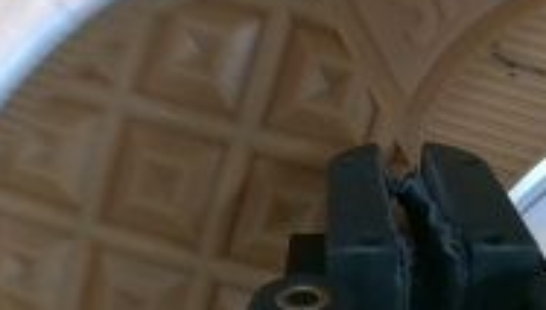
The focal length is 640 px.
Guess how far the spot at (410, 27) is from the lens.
Around 12.6 centimetres.
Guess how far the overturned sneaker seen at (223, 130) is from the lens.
Around 12.8 centimetres.
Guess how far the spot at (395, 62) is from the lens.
Around 12.7 centimetres.
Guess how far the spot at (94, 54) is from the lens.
Around 12.3 centimetres.
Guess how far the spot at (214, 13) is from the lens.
Around 12.3 centimetres.
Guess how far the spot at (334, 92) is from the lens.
Around 12.7 centimetres.
